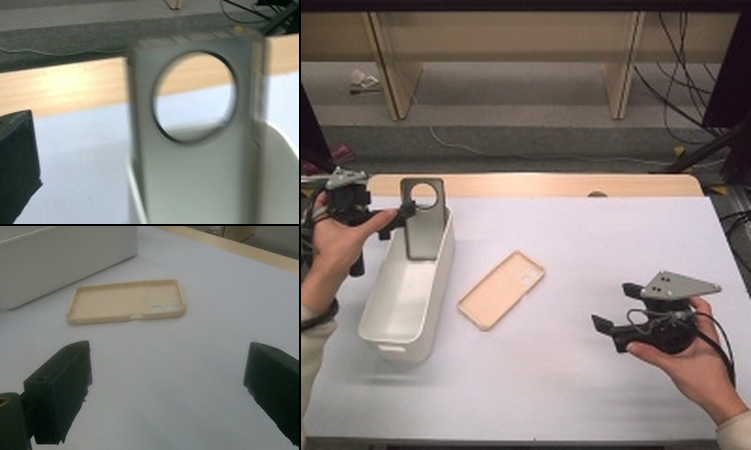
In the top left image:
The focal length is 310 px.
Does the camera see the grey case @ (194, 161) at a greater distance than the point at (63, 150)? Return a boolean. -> false
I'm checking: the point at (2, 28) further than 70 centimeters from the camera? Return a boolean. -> true
